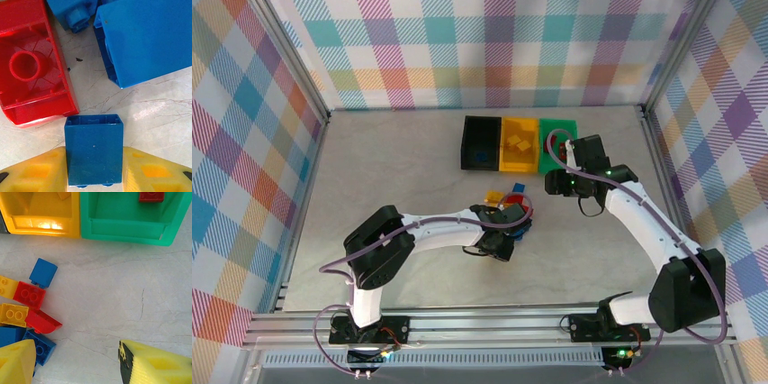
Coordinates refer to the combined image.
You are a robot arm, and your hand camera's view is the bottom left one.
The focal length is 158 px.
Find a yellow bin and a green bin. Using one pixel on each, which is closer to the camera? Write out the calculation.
Yellow bin: pixel (44, 226), depth ≈ 23.3 cm
Green bin: pixel (127, 232), depth ≈ 20.6 cm
Compare the depths: 20.6 < 23.3
Answer: green bin
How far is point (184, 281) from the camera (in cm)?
21.9
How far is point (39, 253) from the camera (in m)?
0.27
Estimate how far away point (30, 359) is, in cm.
8.4
